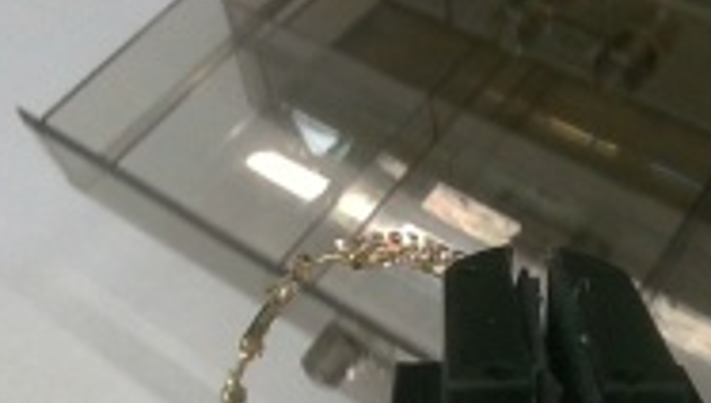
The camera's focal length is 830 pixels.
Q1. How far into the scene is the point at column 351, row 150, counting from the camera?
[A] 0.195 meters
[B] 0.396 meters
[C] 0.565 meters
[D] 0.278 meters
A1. D

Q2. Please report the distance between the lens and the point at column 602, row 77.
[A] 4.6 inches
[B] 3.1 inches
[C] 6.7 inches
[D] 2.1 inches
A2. C

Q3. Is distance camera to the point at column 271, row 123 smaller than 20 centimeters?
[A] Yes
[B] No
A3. B

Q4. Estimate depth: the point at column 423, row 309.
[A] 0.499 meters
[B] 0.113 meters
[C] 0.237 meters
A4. C

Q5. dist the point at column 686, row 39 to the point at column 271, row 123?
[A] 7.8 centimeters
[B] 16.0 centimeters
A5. B

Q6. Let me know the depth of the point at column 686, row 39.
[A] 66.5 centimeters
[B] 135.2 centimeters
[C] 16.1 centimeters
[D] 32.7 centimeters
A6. C

